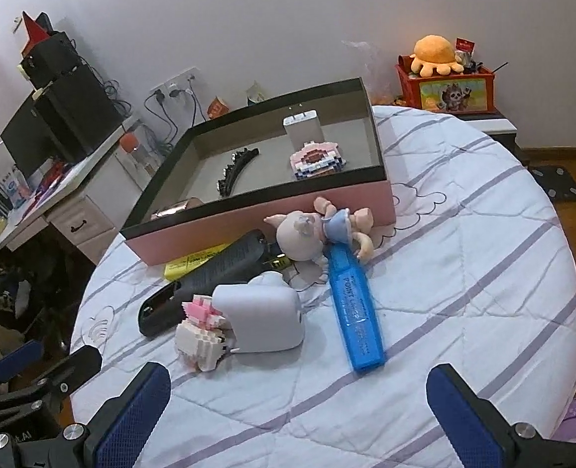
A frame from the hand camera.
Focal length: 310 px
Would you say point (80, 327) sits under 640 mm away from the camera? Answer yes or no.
Yes.
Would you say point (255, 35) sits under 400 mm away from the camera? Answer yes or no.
No.
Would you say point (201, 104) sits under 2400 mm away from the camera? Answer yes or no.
Yes.
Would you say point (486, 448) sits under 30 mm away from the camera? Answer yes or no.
No.
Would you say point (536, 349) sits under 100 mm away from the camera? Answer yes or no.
No.
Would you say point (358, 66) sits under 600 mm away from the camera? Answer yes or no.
No.
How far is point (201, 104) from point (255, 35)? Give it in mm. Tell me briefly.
roughly 396 mm
